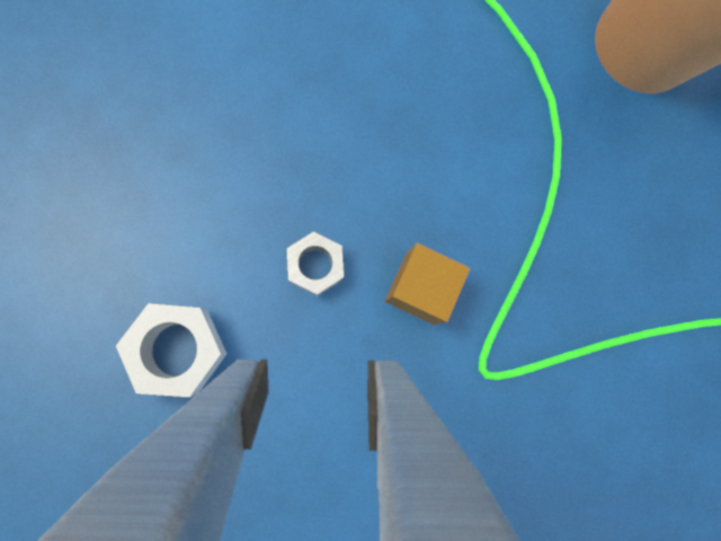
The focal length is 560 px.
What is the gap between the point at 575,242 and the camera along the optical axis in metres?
0.29

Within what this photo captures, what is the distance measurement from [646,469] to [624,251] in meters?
0.11

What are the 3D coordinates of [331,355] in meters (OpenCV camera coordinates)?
(-0.014, 0.041, 0.268)

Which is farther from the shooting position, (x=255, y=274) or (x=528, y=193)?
(x=528, y=193)

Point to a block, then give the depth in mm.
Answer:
(427, 284), 250 mm

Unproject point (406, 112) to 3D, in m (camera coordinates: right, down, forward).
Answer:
(0.024, -0.083, 0.290)

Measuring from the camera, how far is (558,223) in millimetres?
290

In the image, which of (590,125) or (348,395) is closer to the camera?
(348,395)

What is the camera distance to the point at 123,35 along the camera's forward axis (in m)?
0.28

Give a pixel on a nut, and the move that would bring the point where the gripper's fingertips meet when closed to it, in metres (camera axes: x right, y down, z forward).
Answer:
(316, 246), offset (-0.010, -0.039, 0.119)

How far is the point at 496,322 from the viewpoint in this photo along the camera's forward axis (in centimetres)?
27.5

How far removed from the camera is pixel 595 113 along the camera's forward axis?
0.30 meters

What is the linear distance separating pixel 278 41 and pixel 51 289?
0.17m

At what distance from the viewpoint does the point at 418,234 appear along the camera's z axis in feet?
0.92

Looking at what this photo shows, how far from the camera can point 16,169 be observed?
26.6cm

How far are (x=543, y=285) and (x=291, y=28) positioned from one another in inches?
7.35

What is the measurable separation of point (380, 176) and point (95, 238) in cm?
14.2

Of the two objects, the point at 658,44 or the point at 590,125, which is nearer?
the point at 658,44

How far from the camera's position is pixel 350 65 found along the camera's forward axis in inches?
11.45
